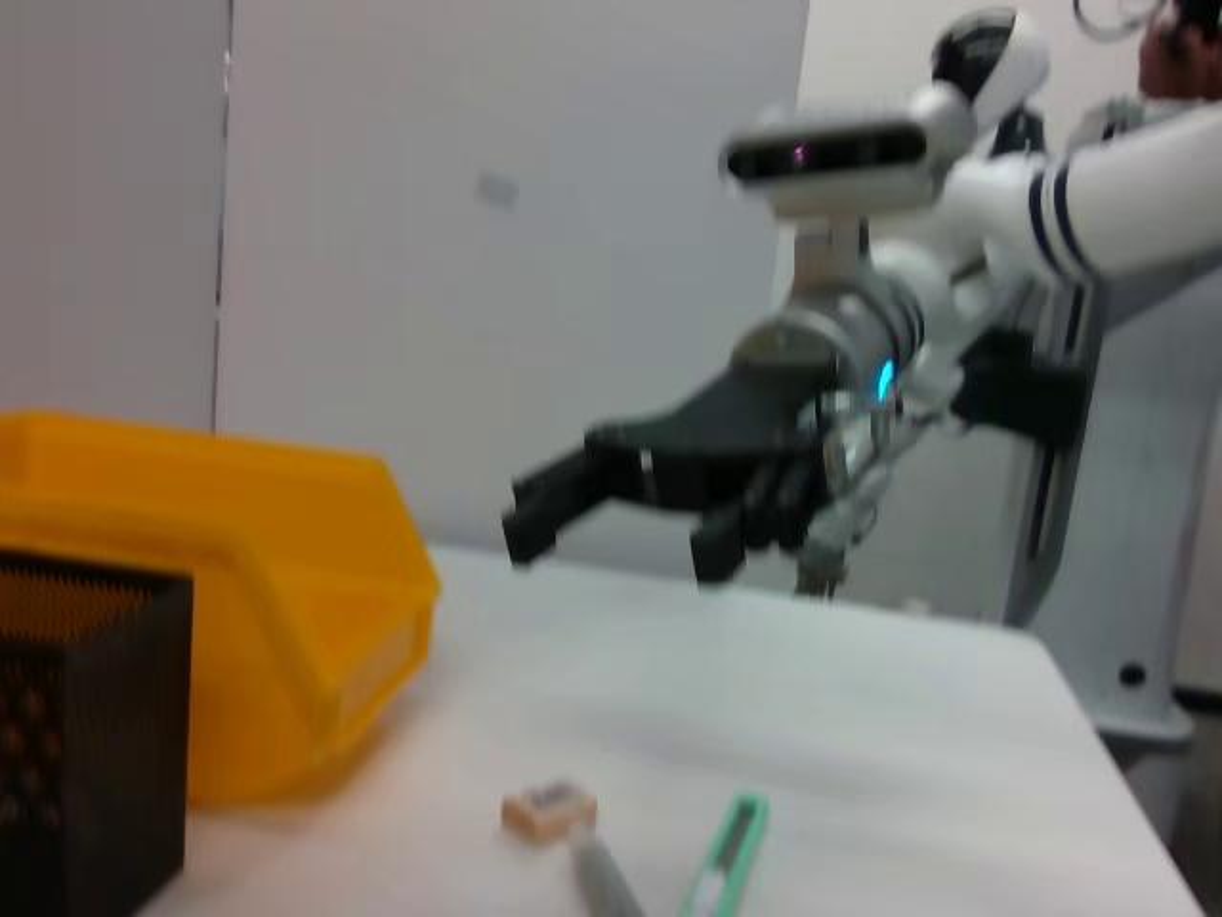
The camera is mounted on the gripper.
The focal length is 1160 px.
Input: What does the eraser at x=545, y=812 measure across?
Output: About 2.2 centimeters, judging by the image.
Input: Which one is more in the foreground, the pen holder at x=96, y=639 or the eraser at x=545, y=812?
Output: the pen holder
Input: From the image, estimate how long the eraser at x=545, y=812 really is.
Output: Around 3.7 centimeters, longest side.
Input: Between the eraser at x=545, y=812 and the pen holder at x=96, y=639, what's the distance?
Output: Best guess: 19.0 centimeters.
